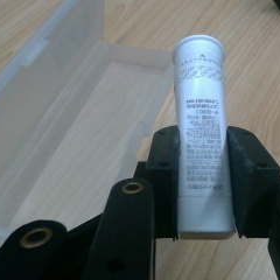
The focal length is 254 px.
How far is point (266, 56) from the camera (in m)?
0.23
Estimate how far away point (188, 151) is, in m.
0.09
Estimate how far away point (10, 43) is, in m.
0.28
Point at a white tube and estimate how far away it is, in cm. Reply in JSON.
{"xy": [199, 111], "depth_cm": 9.9}
